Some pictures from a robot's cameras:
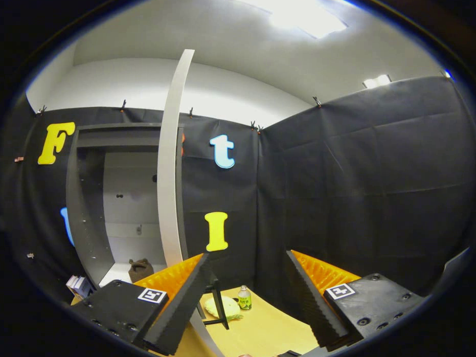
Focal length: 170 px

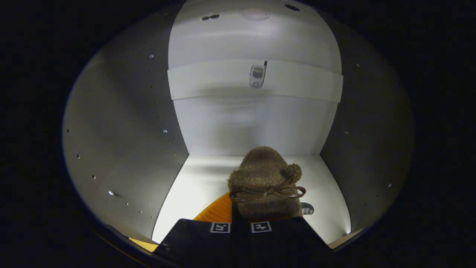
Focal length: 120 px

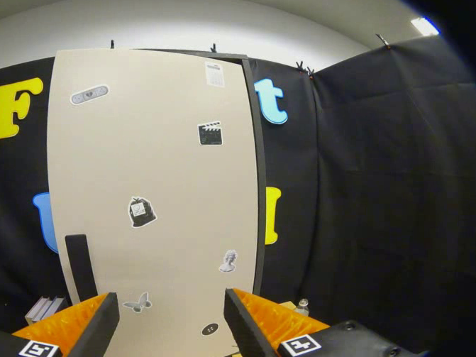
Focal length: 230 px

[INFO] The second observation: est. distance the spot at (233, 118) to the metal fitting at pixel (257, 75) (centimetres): 10
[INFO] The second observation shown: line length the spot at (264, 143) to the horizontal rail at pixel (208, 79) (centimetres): 19
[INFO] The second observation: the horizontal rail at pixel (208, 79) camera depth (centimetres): 18
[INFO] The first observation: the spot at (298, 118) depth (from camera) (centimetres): 104
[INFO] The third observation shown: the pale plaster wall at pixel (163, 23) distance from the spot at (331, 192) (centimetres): 147
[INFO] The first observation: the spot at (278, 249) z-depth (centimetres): 114
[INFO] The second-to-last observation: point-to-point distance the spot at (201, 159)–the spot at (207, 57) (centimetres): 25
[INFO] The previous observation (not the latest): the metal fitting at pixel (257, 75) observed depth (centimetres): 18
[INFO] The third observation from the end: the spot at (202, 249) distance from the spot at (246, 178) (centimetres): 72
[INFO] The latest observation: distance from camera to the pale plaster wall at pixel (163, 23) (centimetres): 105
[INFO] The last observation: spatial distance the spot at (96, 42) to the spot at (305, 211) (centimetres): 158
